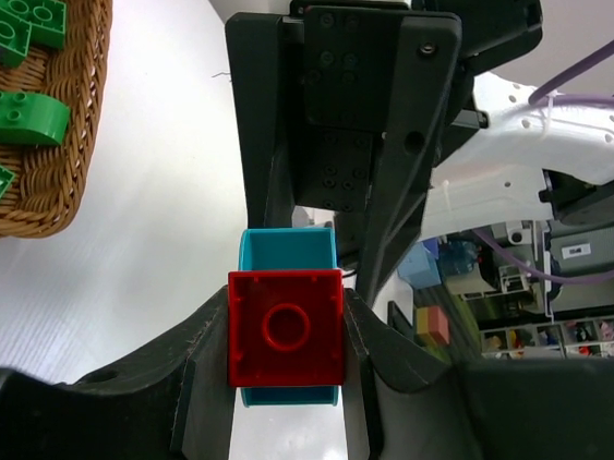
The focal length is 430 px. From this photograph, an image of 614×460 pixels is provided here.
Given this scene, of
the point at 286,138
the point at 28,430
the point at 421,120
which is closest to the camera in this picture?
the point at 28,430

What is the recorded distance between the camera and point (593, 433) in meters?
0.03

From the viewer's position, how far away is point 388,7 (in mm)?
165

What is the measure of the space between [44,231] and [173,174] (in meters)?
0.21

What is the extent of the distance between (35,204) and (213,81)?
34.9cm

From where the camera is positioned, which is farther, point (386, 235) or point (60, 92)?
point (60, 92)

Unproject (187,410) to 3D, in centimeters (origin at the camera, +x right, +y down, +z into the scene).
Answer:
(-2.3, 3.4, 8.0)

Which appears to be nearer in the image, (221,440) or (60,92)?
(221,440)

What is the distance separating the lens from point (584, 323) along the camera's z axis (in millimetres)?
5490

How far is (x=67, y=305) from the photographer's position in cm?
33.8

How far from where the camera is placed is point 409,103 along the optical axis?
0.16 m

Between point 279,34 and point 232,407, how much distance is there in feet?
0.45

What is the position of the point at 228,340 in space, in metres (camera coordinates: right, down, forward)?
(-0.022, 0.032, 0.121)

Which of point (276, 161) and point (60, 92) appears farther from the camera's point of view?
point (60, 92)

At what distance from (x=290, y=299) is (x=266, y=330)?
1.1cm

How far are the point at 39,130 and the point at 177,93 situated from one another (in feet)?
0.78

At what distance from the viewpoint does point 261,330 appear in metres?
0.12

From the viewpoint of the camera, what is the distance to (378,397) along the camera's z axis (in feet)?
0.23

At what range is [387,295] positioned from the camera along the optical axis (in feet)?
3.24

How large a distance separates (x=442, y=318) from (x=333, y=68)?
2.91 meters

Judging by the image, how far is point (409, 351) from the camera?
0.09 m

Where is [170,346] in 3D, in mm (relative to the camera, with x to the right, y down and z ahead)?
(-30, 25, 92)

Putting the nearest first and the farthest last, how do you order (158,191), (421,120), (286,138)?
(421,120), (286,138), (158,191)
